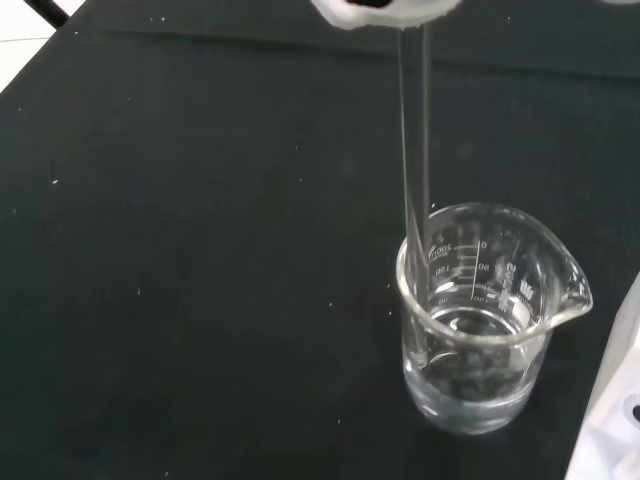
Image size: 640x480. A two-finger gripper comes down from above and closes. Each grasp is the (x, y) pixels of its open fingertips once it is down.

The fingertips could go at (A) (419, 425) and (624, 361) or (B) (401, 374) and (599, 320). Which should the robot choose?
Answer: B

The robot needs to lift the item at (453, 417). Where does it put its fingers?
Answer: [[382, 287], [601, 328]]

